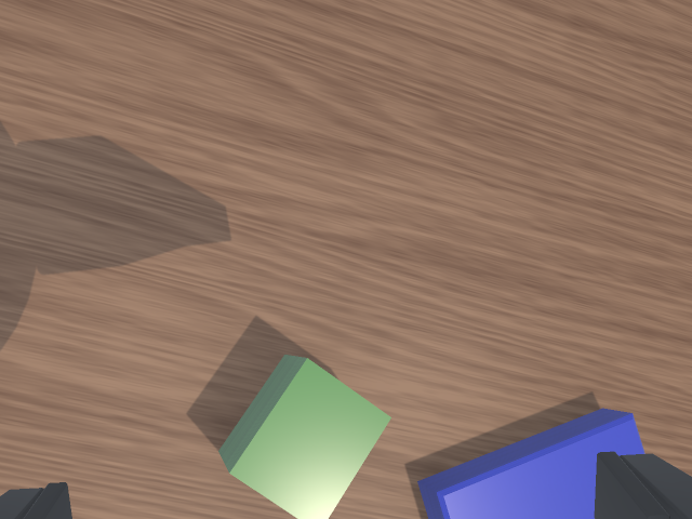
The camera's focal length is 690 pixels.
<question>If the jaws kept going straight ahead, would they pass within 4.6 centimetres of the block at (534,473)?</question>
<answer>no</answer>
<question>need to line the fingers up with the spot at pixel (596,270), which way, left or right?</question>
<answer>right</answer>
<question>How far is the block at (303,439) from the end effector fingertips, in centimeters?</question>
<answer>approximately 10.2 centimetres</answer>
